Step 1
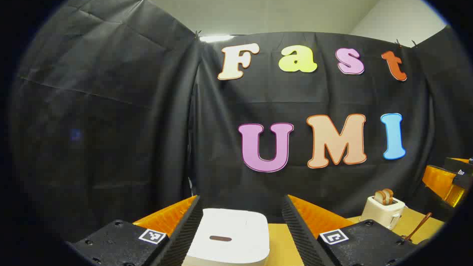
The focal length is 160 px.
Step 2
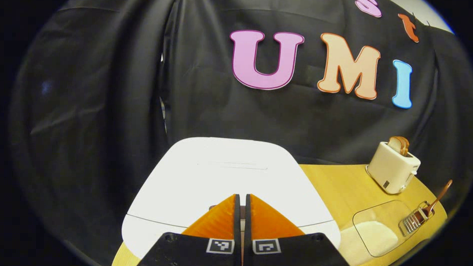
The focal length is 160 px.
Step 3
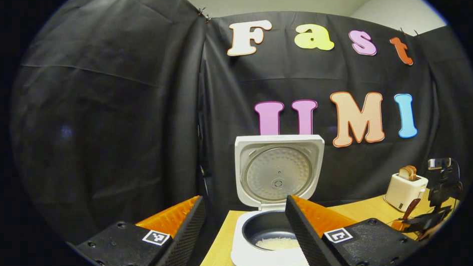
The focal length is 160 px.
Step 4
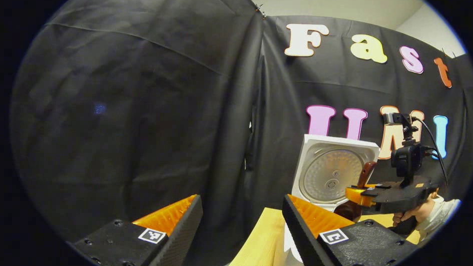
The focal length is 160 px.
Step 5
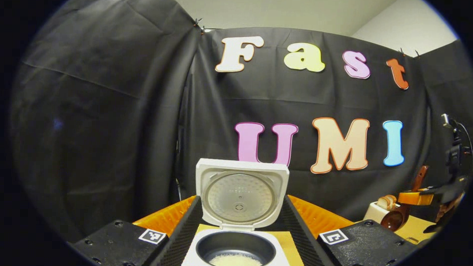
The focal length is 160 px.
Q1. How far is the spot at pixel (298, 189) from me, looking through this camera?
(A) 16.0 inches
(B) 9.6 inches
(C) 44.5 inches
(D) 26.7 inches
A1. D

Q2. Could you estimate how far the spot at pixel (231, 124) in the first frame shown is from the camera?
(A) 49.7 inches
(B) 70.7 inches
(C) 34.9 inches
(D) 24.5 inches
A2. C

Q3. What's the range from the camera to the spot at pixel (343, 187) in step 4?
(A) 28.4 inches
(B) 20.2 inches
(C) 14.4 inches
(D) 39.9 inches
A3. C

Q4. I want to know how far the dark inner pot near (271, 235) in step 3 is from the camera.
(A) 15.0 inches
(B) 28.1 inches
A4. A

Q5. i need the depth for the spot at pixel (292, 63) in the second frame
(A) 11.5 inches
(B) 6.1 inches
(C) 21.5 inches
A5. C

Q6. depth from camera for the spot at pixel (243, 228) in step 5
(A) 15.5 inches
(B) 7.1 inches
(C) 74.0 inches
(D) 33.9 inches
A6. A

